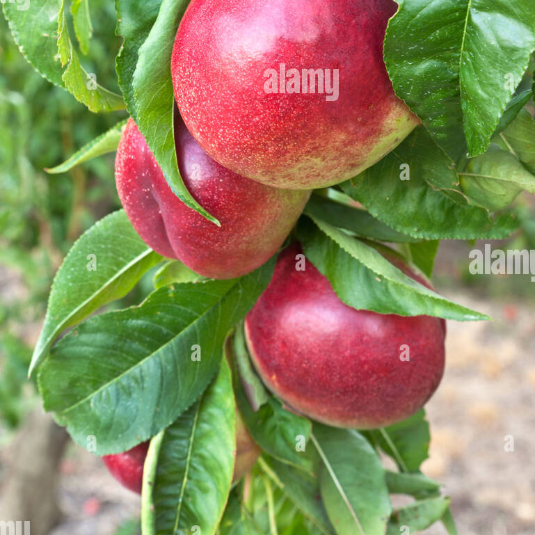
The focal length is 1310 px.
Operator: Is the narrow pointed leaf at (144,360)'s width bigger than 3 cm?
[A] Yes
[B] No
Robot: [A] Yes
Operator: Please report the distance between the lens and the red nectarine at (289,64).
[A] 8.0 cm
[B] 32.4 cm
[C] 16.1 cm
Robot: [B] 32.4 cm
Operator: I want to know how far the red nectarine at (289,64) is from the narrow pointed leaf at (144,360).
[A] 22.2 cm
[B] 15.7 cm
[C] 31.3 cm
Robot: [B] 15.7 cm
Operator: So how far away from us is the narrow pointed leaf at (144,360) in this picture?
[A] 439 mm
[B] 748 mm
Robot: [A] 439 mm
